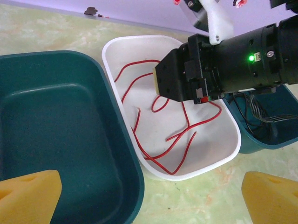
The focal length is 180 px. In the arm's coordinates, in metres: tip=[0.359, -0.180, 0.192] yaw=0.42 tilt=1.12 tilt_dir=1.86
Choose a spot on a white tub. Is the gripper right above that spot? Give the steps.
White tub: at (135, 46)
Going straight down, the gripper lands at: (115, 207)
Gap right in the picture ≈ 0.000 m
Gap up in the picture ≈ 0.255 m
Picture right, in the arm's axes = (cos(yaw), sin(yaw)) = (cos(0.42), sin(0.42)) = (0.913, 0.408)
Picture up, in the arm's axes = (-sin(yaw), cos(yaw)) = (-0.408, 0.913)
Move = gap right × picture right + gap up × picture up = 0.000 × (0.913, 0.408) + 0.255 × (-0.408, 0.913) = (-0.104, 0.233) m
Goal = tip + move = (0.359, -0.180) + (-0.104, 0.233) = (0.255, 0.053) m
Length of the move = √((-0.104)² + 0.233²) = 0.255 m
Lined up (within 0.02 m)? 0.255 ≥ 0.02, so no
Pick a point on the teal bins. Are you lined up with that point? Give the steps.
Teal bins: at (56, 66)
Going straight down, the gripper lands at: (115, 207)
Gap right in the picture ≈ -0.114 m
Gap up in the picture ≈ 0.176 m
Picture right, in the arm's axes = (cos(yaw), sin(yaw)) = (cos(0.42), sin(0.42)) = (0.913, 0.408)
Picture up, in the arm's axes = (-sin(yaw), cos(yaw)) = (-0.408, 0.913)
Move = gap right × picture right + gap up × picture up = -0.114 × (0.913, 0.408) + 0.176 × (-0.408, 0.913) = (-0.176, 0.114) m
Goal = tip + move = (0.359, -0.180) + (-0.176, 0.114) = (0.183, -0.066) m
Length of the move = √((-0.176)² + 0.114²) = 0.210 m
Lined up (within 0.02 m)? 0.210 ≥ 0.02, so no
